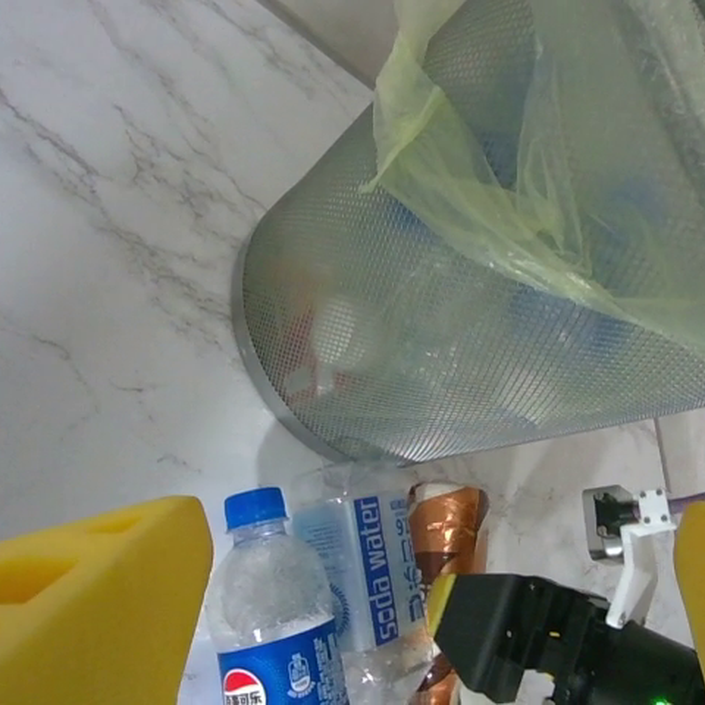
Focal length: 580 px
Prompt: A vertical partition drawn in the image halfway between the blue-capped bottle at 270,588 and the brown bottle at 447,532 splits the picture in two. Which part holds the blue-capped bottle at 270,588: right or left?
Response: left

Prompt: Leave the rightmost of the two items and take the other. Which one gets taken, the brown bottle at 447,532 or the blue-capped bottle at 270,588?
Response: the blue-capped bottle

